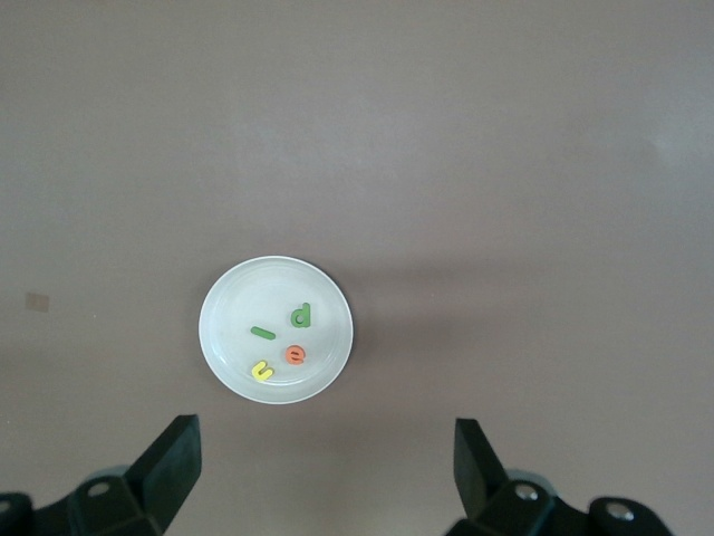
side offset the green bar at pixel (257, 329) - left 122 mm
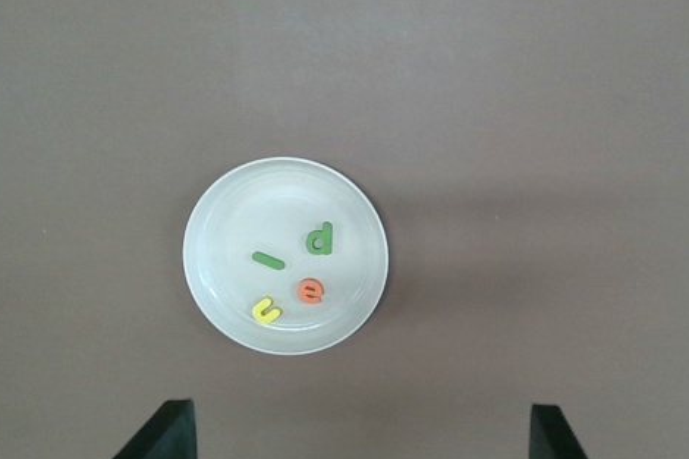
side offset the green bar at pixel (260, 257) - left 131 mm
